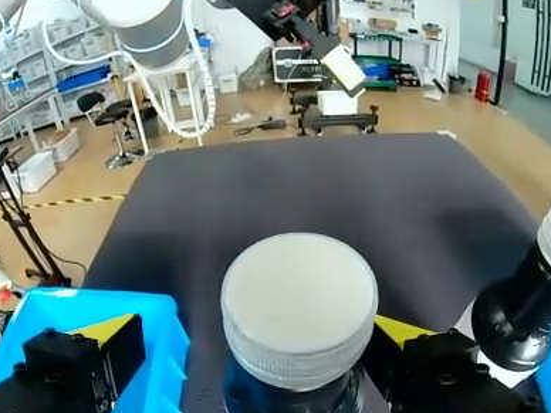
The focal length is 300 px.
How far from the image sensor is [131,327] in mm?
94

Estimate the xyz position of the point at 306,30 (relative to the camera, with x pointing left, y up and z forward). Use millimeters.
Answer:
(-29, 162, 241)

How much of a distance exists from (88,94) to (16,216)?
1519mm

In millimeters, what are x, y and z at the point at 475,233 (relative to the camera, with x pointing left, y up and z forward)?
(-281, -36, 354)

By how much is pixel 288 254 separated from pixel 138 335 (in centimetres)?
7.0

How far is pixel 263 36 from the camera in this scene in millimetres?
3625

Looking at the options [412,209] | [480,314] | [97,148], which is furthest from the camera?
[97,148]

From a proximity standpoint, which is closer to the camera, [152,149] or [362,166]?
[362,166]

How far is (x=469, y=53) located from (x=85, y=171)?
5446 millimetres

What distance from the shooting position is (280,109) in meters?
3.03

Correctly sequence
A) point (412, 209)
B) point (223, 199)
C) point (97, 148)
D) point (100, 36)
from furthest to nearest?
point (100, 36)
point (97, 148)
point (223, 199)
point (412, 209)

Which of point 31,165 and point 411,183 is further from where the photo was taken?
point 31,165

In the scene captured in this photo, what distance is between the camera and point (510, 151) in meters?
2.18

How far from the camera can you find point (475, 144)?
7.468ft

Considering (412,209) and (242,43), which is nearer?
(412,209)

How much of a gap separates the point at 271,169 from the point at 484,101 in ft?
14.23

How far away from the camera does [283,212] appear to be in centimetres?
41.6

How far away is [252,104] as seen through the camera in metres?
3.26

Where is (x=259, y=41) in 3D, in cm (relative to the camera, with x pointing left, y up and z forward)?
(20.5, 225.1, 366.0)

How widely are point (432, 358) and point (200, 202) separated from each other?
415mm

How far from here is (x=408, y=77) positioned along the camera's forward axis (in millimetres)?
3631

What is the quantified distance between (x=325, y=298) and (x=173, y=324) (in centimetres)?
19.3

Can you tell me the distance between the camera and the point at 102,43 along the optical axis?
120.87 inches
